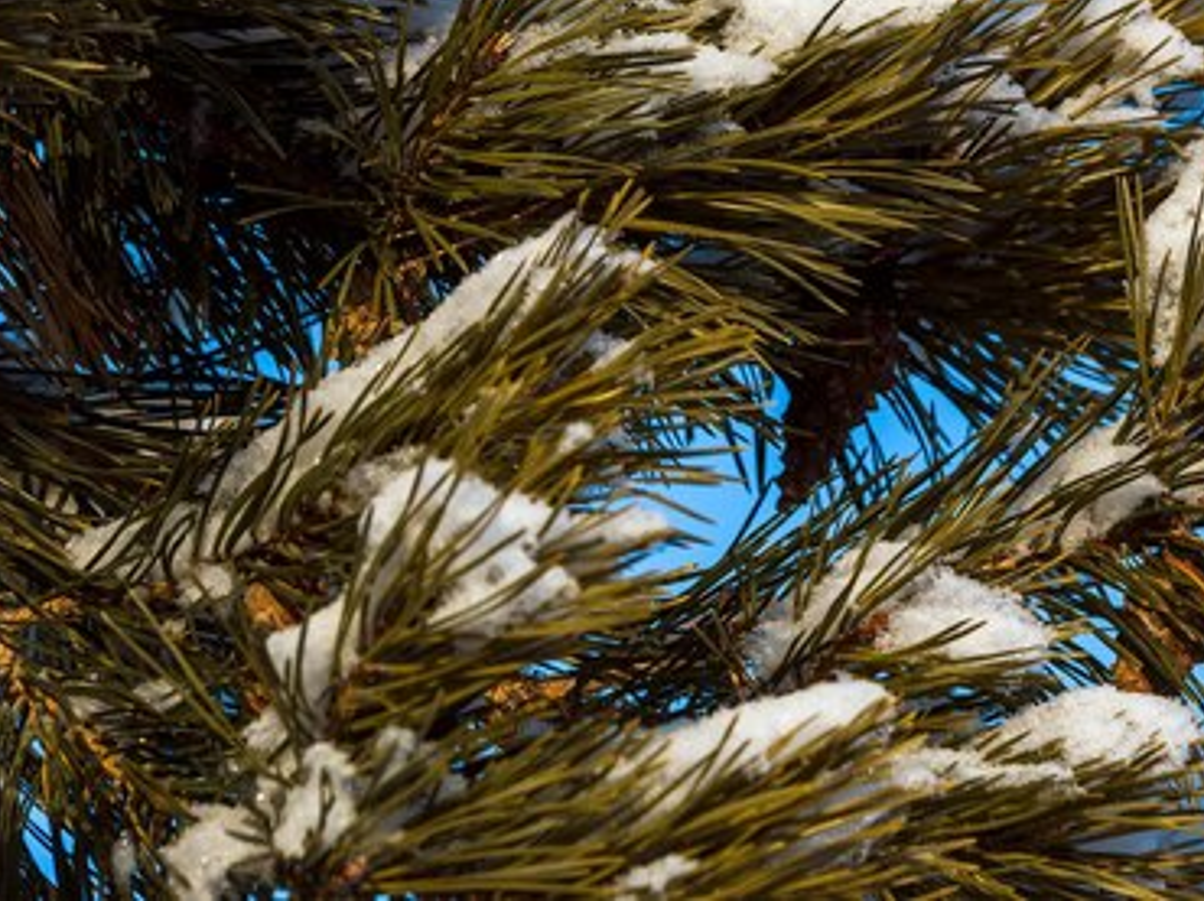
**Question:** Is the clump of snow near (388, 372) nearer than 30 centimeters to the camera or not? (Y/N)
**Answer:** N

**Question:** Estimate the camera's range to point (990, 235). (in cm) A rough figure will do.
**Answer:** roughly 91 centimeters

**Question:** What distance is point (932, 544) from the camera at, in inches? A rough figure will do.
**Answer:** roughly 31 inches

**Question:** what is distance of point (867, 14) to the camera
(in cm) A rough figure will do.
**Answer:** roughly 85 centimeters

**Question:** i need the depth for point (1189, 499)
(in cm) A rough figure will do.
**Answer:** roughly 82 centimeters

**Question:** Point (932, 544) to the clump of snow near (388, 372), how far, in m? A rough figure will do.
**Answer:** roughly 0.12 meters

